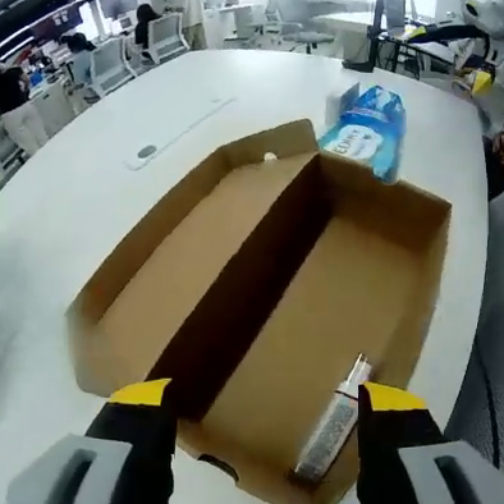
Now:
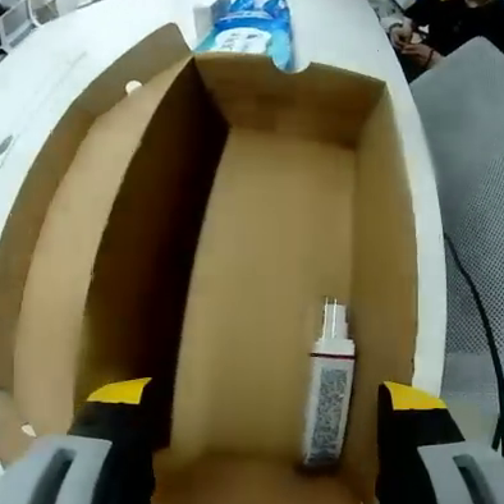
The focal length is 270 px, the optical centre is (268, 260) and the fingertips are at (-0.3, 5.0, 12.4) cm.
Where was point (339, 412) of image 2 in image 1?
[337, 438]
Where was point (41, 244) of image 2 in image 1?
[169, 241]
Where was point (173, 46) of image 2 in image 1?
[305, 139]
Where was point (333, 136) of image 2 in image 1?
[405, 238]
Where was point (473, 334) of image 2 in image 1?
[476, 427]
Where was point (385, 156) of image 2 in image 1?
[433, 264]
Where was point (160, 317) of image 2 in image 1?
[237, 334]
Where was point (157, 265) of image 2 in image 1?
[251, 297]
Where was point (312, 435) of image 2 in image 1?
[309, 450]
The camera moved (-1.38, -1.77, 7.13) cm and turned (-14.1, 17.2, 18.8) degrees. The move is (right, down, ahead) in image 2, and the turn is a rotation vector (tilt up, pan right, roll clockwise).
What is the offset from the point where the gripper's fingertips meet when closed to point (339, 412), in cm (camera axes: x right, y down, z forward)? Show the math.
Match in image 1: (337, 438)
Lens distortion: too large to triangulate
Depth ≈ 14.9 cm
Right of the camera ≈ 4.6 cm
Down from the camera ≈ 9.7 cm
From the fingertips = (right, down, depth) - fingertips = (4.6, 9.7, 14.9) - (-0.3, 5.0, 12.4) = (4.9, 4.7, 2.5) cm
Would closing now pinch that exact spot? no
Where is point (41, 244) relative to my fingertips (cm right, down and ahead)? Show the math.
Match in image 1: (169, 241)
Lens distortion: too large to triangulate
Depth ≈ 17.8 cm
Right of the camera ≈ -20.3 cm
Down from the camera ≈ -1.4 cm
From the fingertips = (right, down, depth) - fingertips = (-20.3, -1.4, 17.8) - (-0.3, 5.0, 12.4) = (-20.0, -6.4, 5.4) cm
Would closing now pinch that exact spot? no
